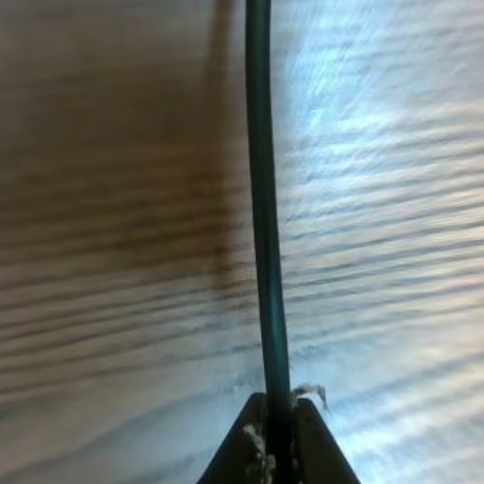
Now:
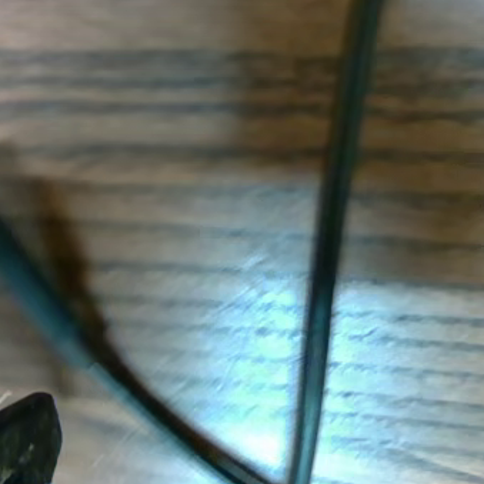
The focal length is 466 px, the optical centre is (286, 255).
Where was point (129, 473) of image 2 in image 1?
out of view
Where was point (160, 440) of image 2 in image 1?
out of view
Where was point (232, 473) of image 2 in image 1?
out of view
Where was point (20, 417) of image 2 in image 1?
on the gripper
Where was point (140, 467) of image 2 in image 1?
out of view
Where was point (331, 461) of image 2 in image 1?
out of view
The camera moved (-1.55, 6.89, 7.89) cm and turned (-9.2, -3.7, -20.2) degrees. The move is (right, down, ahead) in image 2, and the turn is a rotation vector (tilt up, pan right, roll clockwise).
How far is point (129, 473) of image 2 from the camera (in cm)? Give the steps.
In image 1: out of view, so can't triangulate
Depth by eye ≈ 11.2 cm
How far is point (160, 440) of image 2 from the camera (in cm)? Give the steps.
In image 1: out of view, so can't triangulate
Depth by eye ≈ 10.6 cm
